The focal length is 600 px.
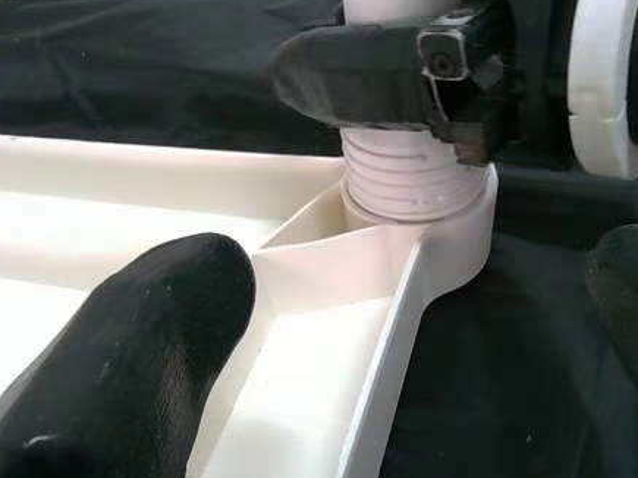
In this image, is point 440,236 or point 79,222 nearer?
point 440,236

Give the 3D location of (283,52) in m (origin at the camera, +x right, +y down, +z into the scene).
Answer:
(-0.010, -0.052, 0.165)

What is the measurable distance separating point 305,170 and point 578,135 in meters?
0.110

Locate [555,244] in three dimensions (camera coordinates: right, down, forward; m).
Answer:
(0.084, 0.002, 0.205)

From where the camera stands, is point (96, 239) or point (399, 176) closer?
point (399, 176)

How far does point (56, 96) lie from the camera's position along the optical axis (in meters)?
0.328

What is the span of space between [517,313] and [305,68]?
0.099 metres

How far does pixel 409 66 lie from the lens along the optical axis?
133mm

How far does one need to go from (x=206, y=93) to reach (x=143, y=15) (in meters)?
0.122

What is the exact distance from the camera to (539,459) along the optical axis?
150mm

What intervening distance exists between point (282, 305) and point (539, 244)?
0.094 m

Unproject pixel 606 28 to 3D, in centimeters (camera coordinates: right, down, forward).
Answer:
(5.6, -4.1, 11.1)

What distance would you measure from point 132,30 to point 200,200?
7.71 inches

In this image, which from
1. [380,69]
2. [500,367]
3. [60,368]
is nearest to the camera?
[60,368]

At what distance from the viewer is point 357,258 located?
0.592ft

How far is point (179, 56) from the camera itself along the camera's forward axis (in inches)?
13.61

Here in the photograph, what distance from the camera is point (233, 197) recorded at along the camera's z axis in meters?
0.234

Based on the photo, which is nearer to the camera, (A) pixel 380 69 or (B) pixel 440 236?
(A) pixel 380 69

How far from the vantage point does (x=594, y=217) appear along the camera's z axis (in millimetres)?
210

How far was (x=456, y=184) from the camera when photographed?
176mm

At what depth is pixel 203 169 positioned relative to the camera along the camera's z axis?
0.232 m

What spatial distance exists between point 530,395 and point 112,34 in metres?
0.332

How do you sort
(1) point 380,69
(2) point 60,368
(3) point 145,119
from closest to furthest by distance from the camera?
(2) point 60,368 < (1) point 380,69 < (3) point 145,119
